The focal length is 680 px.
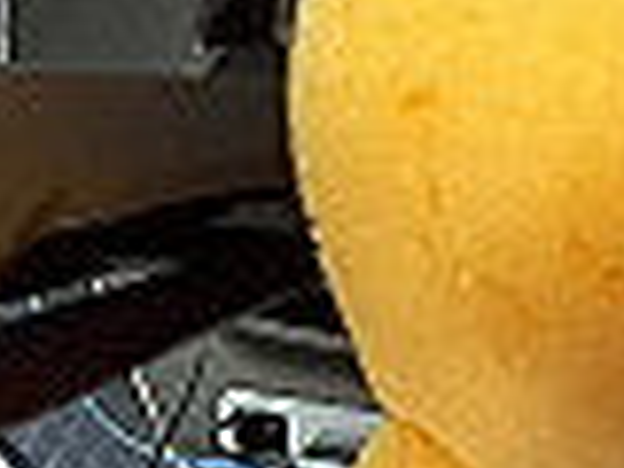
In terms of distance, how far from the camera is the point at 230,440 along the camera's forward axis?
47.6 cm

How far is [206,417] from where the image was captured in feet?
1.60

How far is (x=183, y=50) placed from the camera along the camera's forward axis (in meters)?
0.48

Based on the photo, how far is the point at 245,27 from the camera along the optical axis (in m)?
0.46

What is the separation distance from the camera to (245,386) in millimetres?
471

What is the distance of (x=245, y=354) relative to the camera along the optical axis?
18.46 inches

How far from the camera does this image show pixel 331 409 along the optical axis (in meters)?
0.44

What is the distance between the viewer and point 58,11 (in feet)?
1.77
